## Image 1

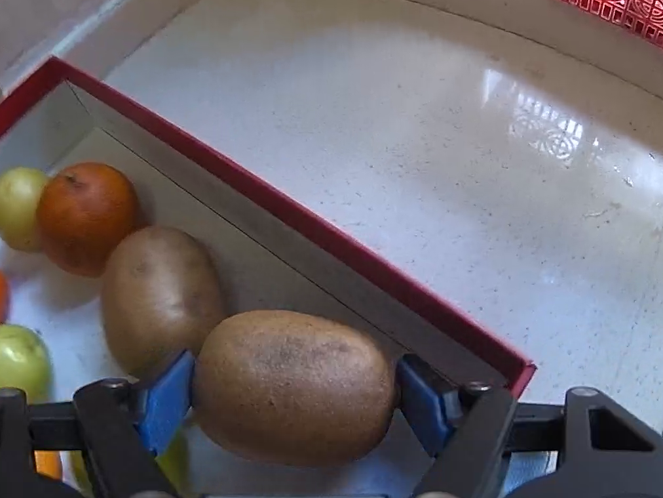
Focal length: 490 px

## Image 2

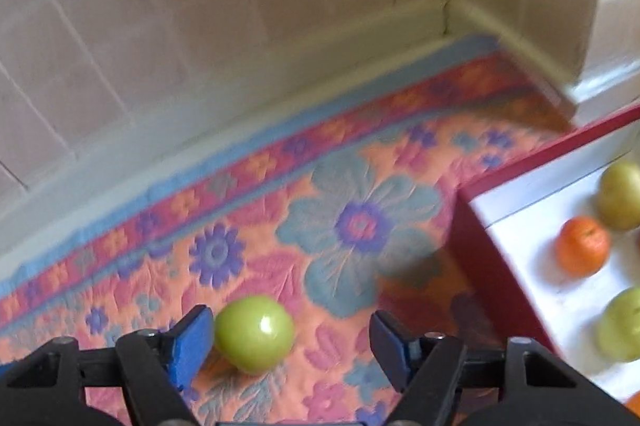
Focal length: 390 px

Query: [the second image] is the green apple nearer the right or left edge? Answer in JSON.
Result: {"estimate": "right"}
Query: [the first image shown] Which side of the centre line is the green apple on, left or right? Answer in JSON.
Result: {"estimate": "left"}
